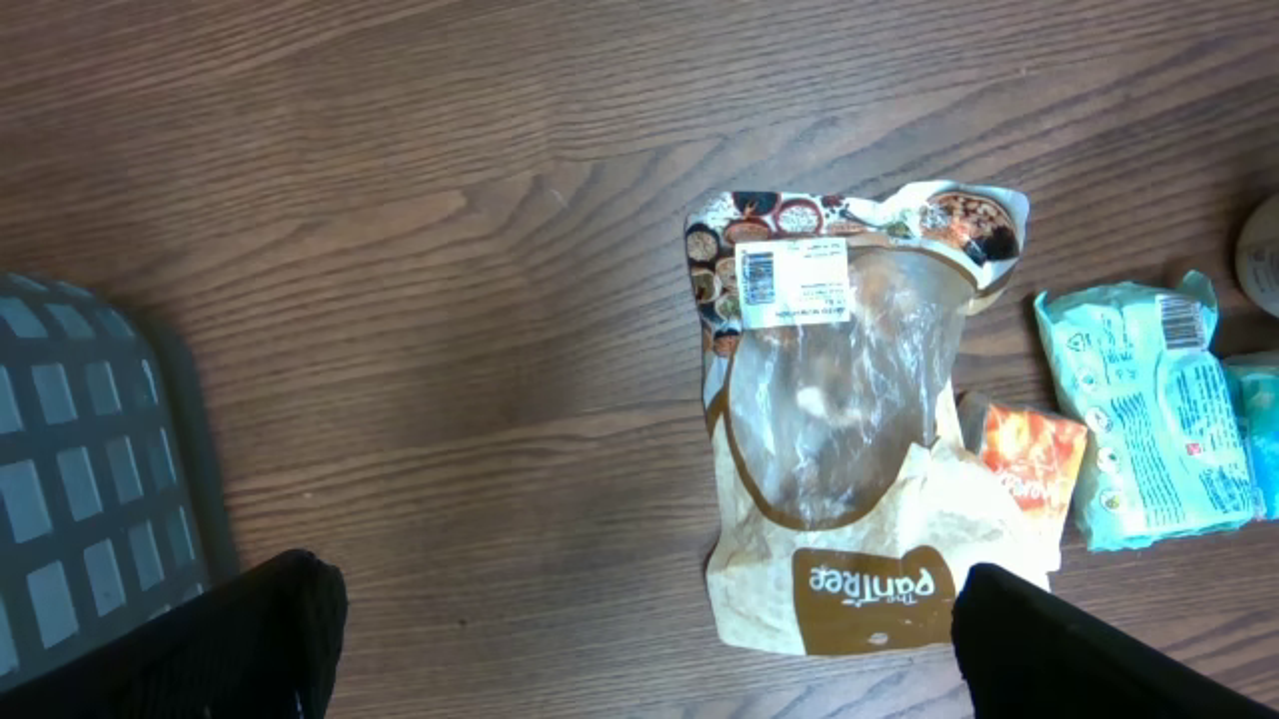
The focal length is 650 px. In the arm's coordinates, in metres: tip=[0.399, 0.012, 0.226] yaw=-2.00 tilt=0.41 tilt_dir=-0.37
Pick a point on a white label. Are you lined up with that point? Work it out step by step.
White label: at (792, 270)
Where the gripper would land: (652, 405)
Gap right in the picture ≈ 0.061 m
Gap up in the picture ≈ 0.064 m
Picture right, in the arm's axes = (cos(yaw), sin(yaw)) = (cos(-2.00), sin(-2.00)) = (-0.416, -0.909)
Picture up, in the arm's axes = (-sin(yaw), cos(yaw)) = (0.909, -0.416)
Move = gap right × picture right + gap up × picture up = 0.061 × (-0.416, -0.909) + 0.064 × (0.909, -0.416) = (0.033, -0.082) m
Goal = tip + move = (0.399, 0.012) + (0.033, -0.082) = (0.432, -0.070) m
Distance to move = √(0.033² + (-0.082)²) = 0.088 m
Lined up (within 0.02 m)? 0.088 ≥ 0.02, so no
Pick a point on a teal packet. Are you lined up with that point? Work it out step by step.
Teal packet: at (1126, 332)
Where the gripper would land: (652, 405)
Gap right in the picture ≈ 0.219 m
Gap up in the picture ≈ 0.039 m
Picture right, in the arm's axes = (cos(yaw), sin(yaw)) = (cos(-2.00), sin(-2.00)) = (-0.416, -0.909)
Picture up, in the arm's axes = (-sin(yaw), cos(yaw)) = (0.909, -0.416)
Move = gap right × picture right + gap up × picture up = 0.219 × (-0.416, -0.909) + 0.039 × (0.909, -0.416) = (-0.056, -0.215) m
Goal = tip + move = (0.399, 0.012) + (-0.056, -0.215) = (0.343, -0.203) m
Distance to move = √((-0.056)² + (-0.215)²) = 0.222 m
Lined up (within 0.02 m)? 0.222 ≥ 0.02, so no
